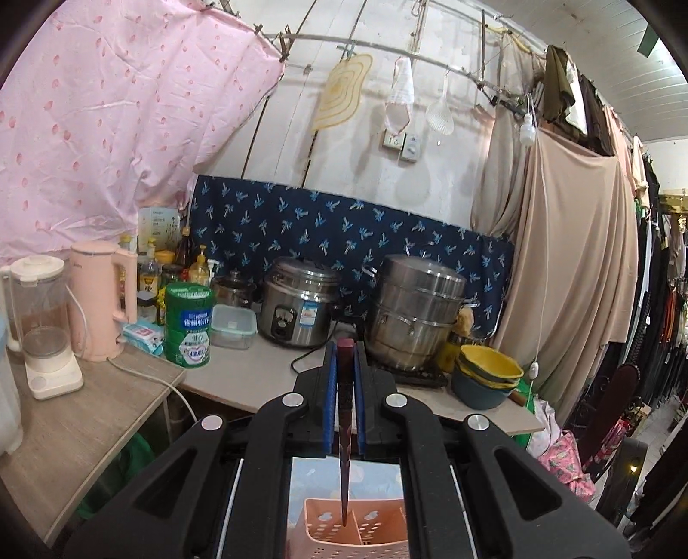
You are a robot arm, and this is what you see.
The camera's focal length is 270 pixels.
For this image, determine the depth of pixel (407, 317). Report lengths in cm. 71.0cm
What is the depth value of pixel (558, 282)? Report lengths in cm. 90.6cm
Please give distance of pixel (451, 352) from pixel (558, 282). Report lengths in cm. 63.5cm
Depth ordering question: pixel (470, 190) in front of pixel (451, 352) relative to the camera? Nope
